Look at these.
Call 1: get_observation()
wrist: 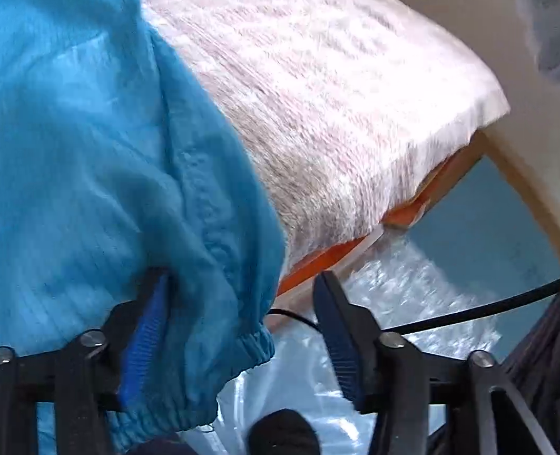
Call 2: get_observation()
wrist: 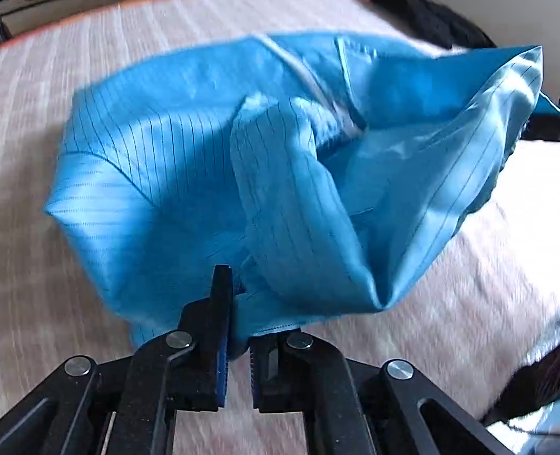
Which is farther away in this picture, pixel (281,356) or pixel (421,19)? Pixel (421,19) is further away.
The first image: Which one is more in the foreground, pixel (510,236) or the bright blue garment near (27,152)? The bright blue garment near (27,152) sits closer.
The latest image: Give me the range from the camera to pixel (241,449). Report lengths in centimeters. About 15.5 centimeters.
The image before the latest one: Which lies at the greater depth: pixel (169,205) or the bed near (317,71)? That would be the bed near (317,71).
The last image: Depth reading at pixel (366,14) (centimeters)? 50.1 centimeters or so.
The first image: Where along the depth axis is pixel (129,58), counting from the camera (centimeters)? Close to 17.1 centimeters.
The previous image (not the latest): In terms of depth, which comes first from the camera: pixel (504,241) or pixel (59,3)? It looks like pixel (59,3) is nearer.
